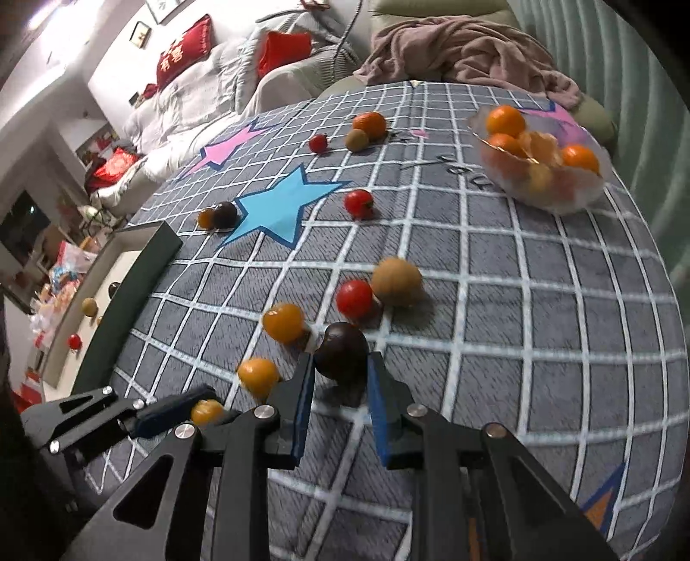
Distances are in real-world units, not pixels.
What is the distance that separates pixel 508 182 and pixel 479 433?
0.169 meters

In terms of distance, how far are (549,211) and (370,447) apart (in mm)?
197

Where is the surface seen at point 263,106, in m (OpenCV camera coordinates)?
(-0.274, -0.686, 0.757)

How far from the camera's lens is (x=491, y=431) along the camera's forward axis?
0.215 ft

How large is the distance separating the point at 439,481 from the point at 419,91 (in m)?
0.506

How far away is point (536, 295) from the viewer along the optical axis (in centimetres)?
12.1

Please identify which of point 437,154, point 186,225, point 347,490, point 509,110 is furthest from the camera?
point 186,225

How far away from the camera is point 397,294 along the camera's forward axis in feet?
0.432

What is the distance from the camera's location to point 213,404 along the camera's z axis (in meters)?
0.123

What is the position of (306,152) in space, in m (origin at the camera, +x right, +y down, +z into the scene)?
(-0.039, -0.174, 0.289)

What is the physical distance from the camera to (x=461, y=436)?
0.068 meters

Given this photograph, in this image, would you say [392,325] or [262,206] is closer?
[392,325]

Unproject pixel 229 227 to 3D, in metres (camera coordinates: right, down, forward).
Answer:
(-0.109, -0.068, 0.244)

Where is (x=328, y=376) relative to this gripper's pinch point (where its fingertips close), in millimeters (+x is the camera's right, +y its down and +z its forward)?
(-6, 2, -7)

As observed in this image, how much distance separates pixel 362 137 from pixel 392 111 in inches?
4.99

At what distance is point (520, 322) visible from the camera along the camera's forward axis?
11.7 centimetres

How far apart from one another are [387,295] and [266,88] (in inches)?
37.82

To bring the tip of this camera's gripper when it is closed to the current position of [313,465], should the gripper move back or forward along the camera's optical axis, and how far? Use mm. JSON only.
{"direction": "back", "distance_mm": 21}

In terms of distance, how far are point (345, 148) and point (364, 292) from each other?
0.210 metres

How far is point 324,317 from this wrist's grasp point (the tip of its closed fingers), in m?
0.036

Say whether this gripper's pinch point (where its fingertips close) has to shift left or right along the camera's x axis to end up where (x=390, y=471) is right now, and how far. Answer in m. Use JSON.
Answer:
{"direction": "right", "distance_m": 0.022}

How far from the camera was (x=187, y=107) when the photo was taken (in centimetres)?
137.9

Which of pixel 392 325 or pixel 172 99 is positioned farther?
pixel 172 99

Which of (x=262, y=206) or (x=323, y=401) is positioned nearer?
(x=323, y=401)

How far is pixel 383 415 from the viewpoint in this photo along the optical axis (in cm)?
8.1

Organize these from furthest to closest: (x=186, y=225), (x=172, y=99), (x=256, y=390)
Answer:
1. (x=172, y=99)
2. (x=186, y=225)
3. (x=256, y=390)

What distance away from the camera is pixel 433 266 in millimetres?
151
